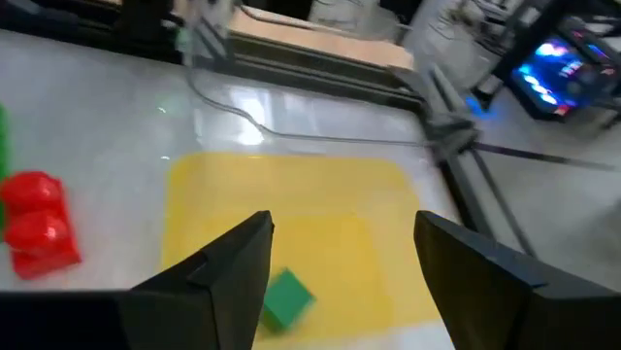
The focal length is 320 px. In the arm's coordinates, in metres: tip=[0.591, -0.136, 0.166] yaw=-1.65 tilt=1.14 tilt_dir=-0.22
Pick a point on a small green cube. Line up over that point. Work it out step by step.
Small green cube: pixel (286, 298)
Where the gripper would land: below the image
Offset right in the image: about 0.011 m
Offset up in the image: about 0.024 m
Image right, in the arm's axes = (cos(yaw), sin(yaw)) = (cos(-1.65), sin(-1.65)) = (-0.079, -0.997)
Image up, in the arm's axes = (-sin(yaw), cos(yaw)) = (0.997, -0.079)
Move = offset right * image right + offset up * image up = 0.011 * (-0.079, -0.997) + 0.024 * (0.997, -0.079) = (0.023, -0.013) m
Target = tip + move = (0.591, -0.136) + (0.023, -0.013) = (0.614, -0.149) m
Distance to move = sqrt(0.023^2 + (-0.013)^2) = 0.026 m
Lined up before the move (within 0.02 m)? 0.026 >= 0.02, so no
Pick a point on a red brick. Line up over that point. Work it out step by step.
Red brick: pixel (36, 233)
Where the gripper would land: below the image
Offset right in the image: about -0.145 m
Offset up in the image: about 0.041 m
Image right, in the arm's axes = (cos(yaw), sin(yaw)) = (cos(-1.65), sin(-1.65)) = (-0.079, -0.997)
Image up, in the arm's axes = (-sin(yaw), cos(yaw)) = (0.997, -0.079)
Move = offset right * image right + offset up * image up = -0.145 * (-0.079, -0.997) + 0.041 * (0.997, -0.079) = (0.052, 0.141) m
Target = tip + move = (0.591, -0.136) + (0.052, 0.141) = (0.643, 0.005) m
Distance to move = sqrt(0.052^2 + 0.141^2) = 0.150 m
Lined up before the move (within 0.02 m)? 0.150 >= 0.02, so no
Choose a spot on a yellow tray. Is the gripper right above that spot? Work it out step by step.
Yellow tray: pixel (320, 210)
Where the gripper would land: below the image
Offset right in the image: about 0.046 m
Offset up in the image: about 0.125 m
Image right, in the arm's axes = (cos(yaw), sin(yaw)) = (cos(-1.65), sin(-1.65)) = (-0.079, -0.997)
Image up, in the arm's axes = (-sin(yaw), cos(yaw)) = (0.997, -0.079)
Move = offset right * image right + offset up * image up = 0.046 * (-0.079, -0.997) + 0.125 * (0.997, -0.079) = (0.121, -0.056) m
Target = tip + move = (0.591, -0.136) + (0.121, -0.056) = (0.712, -0.192) m
Distance to move = sqrt(0.121^2 + (-0.056)^2) = 0.133 m
Lined up (within 0.02 m)? 0.133 >= 0.02, so no
